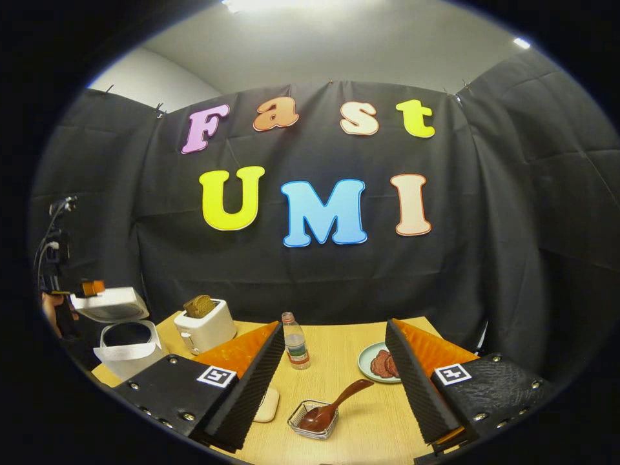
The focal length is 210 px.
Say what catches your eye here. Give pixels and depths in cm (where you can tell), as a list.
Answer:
- small wire holder (324, 434)
- wooden spoon (357, 387)
- tabletop (337, 358): 51.0 cm
- bottle (295, 342): 45.4 cm

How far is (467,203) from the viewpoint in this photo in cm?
79.1

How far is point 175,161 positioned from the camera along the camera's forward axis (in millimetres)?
862

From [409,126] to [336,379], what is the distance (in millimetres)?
1209

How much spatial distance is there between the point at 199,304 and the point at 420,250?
92.6 centimetres

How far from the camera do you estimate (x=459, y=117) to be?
77.7cm

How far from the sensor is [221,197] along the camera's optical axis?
910 millimetres

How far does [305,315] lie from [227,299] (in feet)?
1.313

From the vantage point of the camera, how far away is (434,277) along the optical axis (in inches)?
32.99

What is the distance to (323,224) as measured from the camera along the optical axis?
0.889m

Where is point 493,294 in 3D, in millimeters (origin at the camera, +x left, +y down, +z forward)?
(-841, 326, 640)

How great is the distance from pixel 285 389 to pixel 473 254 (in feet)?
3.299

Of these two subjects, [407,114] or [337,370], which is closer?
[337,370]

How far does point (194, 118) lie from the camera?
0.860 m

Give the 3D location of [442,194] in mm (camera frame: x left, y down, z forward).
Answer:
(-616, -209, 819)

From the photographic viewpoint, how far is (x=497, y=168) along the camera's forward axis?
2.139 feet

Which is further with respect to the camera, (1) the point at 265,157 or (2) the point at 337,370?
(1) the point at 265,157

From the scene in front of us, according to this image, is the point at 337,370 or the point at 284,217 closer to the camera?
the point at 337,370
